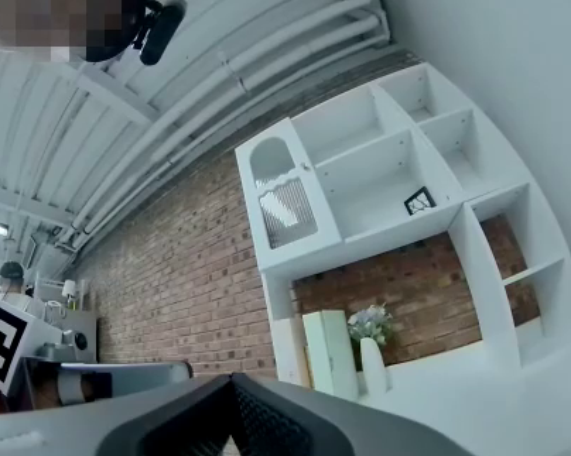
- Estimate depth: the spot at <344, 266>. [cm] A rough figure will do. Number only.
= 96
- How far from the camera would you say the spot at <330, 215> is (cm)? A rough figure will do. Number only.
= 73
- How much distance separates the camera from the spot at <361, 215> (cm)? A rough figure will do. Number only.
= 96
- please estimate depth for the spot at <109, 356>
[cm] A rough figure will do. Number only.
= 134
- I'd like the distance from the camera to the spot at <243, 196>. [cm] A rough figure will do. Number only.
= 136
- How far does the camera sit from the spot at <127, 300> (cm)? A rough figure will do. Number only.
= 149
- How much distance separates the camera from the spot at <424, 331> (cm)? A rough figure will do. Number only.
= 74
